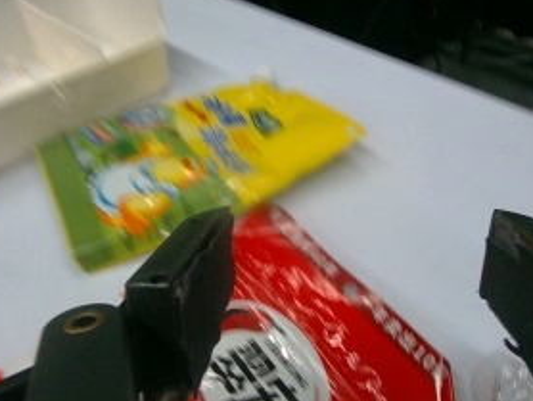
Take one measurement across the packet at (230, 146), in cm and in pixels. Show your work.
True size ≈ 19.7 cm
Edge pixels: (60, 208), (334, 110)
Apparent size = √((334 - 60)² + (208 - 110)²) = 291 px
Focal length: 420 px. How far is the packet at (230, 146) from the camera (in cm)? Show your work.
Depth = focal length × true size / apparent size = 420 × 19.7 / 291 = 28.4 cm
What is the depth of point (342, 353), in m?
0.20
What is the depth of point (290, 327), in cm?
21.1
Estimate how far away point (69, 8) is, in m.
0.39
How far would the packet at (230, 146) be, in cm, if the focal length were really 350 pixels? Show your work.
Depth = focal length × true size / apparent size = 350 × 19.7 / 291 = 23.7 cm
